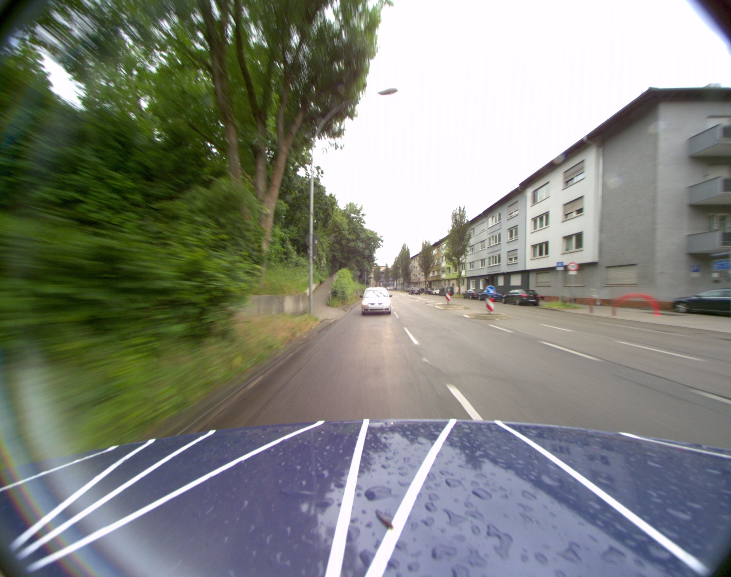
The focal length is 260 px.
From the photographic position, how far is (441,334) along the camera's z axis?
28.3ft

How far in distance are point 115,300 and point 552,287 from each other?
101ft

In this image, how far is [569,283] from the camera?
76.0 ft

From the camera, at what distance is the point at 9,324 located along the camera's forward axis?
2390 mm

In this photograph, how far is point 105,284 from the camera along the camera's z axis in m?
3.34

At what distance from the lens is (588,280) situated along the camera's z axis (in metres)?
21.0

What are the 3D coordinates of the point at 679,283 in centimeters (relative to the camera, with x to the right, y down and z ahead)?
(1919, -49, 1576)

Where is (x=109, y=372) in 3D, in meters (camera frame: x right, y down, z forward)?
(-2.74, 0.86, 2.74)

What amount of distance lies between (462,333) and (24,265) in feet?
29.6

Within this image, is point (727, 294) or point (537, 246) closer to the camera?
point (727, 294)

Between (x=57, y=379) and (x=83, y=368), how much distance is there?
26cm

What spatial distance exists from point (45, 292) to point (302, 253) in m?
26.4

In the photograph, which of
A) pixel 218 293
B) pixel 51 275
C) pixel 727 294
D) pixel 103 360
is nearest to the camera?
pixel 51 275

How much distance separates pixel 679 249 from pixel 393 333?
19783 mm

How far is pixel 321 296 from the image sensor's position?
22014 millimetres

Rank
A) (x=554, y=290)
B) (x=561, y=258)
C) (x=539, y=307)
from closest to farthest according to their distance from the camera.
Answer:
(x=539, y=307) → (x=561, y=258) → (x=554, y=290)

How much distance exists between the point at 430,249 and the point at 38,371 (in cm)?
6499

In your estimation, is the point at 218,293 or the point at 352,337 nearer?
the point at 218,293

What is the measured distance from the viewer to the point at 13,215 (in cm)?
914

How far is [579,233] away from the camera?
23.2 meters

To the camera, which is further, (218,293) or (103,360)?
(218,293)

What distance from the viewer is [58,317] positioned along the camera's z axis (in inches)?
111

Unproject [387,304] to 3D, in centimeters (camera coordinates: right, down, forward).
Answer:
(118, 80, 1504)
